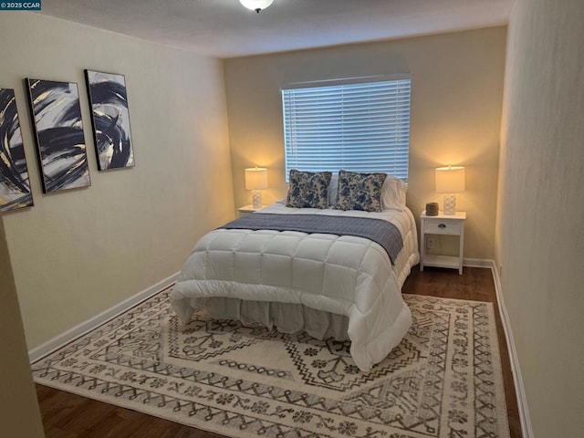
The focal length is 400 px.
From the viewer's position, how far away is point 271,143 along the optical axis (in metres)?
4.98

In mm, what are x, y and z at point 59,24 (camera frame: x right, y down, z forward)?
(-1720, -1443, 2941)

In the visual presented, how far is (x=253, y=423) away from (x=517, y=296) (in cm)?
169

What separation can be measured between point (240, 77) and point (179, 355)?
347 centimetres

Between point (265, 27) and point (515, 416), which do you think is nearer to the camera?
point (515, 416)

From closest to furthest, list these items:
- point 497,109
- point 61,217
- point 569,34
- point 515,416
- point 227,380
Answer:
1. point 569,34
2. point 515,416
3. point 227,380
4. point 61,217
5. point 497,109

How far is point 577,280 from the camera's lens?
45.3 inches

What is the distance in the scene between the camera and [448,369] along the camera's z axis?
247cm

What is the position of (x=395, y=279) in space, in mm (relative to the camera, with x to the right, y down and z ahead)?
(755, 443, 2896)

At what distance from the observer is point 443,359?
256 centimetres

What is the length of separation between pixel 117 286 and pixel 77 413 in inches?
55.2

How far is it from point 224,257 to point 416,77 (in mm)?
2787

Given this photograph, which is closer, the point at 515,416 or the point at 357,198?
the point at 515,416

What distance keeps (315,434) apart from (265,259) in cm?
125

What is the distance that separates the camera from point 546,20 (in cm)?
182

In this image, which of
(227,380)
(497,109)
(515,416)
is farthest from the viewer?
(497,109)

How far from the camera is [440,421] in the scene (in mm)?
2043

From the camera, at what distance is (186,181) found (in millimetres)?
4383

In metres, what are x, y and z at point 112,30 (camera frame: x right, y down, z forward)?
(-1.51, -1.58, 3.34)

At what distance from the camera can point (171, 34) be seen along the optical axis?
11.5 feet

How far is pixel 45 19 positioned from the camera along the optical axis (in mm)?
2834

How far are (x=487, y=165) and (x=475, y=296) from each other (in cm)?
139

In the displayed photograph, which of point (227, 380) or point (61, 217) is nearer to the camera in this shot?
point (227, 380)
